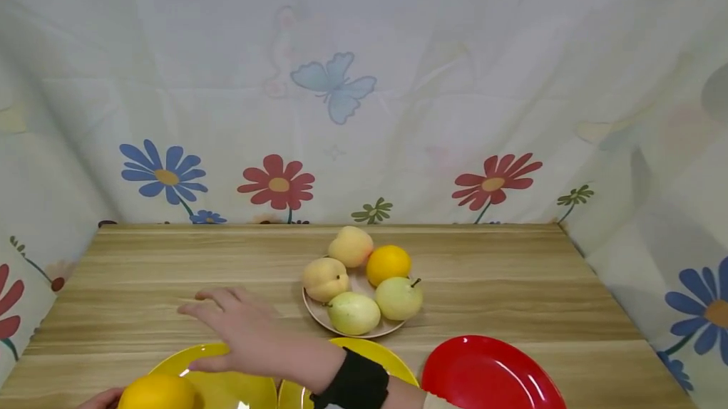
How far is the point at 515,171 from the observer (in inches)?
27.25

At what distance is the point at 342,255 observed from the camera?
61.6cm

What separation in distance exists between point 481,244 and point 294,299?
407 mm

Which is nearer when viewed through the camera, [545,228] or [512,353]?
[512,353]

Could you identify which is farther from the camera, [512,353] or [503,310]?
[503,310]

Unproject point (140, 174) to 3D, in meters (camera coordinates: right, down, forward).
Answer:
(-0.416, -0.064, 0.618)

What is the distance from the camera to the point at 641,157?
2.159 ft

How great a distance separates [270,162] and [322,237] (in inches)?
8.48

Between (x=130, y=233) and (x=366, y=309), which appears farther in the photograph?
(x=130, y=233)

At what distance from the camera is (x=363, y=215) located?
0.758 meters

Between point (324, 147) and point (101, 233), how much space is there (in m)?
0.514

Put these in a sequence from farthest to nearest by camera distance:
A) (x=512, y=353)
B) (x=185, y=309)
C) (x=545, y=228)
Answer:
(x=545, y=228)
(x=512, y=353)
(x=185, y=309)

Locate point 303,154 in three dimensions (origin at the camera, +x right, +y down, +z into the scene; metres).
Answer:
(-0.109, -0.099, 0.625)

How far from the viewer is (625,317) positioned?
64.6 centimetres

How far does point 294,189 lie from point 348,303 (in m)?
0.280

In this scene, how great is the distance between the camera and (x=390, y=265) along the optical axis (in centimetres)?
60.8

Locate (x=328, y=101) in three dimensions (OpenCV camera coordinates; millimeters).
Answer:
(-56, -179, 548)

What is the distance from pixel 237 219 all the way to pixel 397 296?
401mm

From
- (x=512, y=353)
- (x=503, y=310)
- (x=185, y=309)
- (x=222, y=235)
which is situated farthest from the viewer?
(x=222, y=235)

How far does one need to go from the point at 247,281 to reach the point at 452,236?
0.436m

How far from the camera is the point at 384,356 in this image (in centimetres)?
51.4

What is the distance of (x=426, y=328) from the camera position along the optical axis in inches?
23.46

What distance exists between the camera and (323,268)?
571 mm
